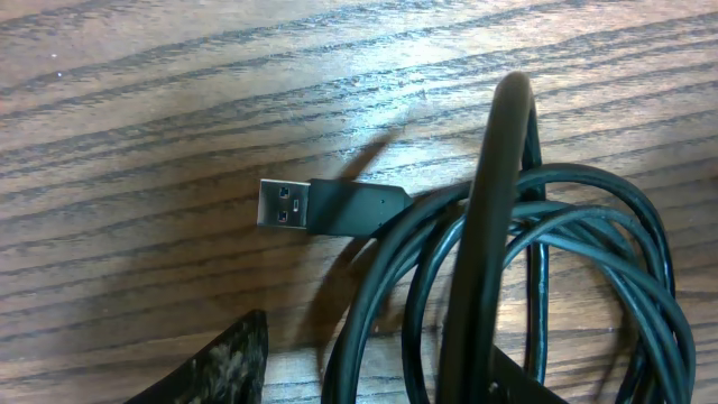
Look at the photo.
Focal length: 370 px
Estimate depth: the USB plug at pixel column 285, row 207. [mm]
97 mm

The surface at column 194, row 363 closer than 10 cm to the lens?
yes

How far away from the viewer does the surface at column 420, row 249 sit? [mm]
100 mm

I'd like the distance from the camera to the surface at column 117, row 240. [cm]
9.1 cm

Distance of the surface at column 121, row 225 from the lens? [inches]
3.6 in

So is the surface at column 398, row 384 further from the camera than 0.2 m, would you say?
no

